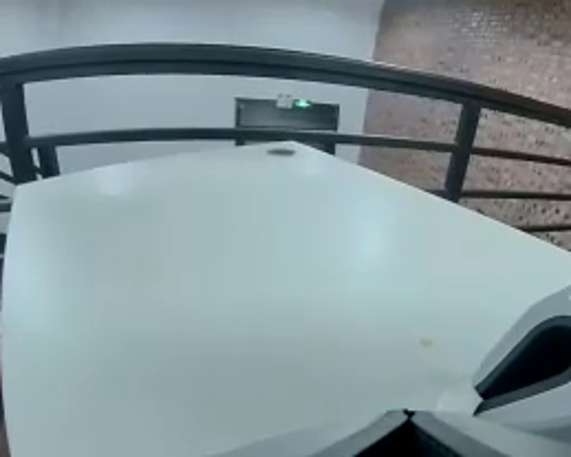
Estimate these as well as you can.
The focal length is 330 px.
### Between the point at [455, 347] and the point at [162, 93], how much farther out is the latter?
Approx. 4.902m

### How far away from the viewer does the point at [521, 349] sit?
Approx. 0.147m

### What's the depth to the point at [122, 100]?
Approx. 5.024m

### Please determine how far apart the point at [162, 93] and the point at [516, 204] are.
Approx. 5.072m

### Which one's further back, the point at [516, 204] or the point at [201, 360]?
The point at [516, 204]

### how far away is the point at [139, 290] from the camera in this shot
Approx. 0.326m

### If you measured straight from the point at [521, 349] to the point at [122, 100] with a ruler, what would you get?
Approx. 5.862m

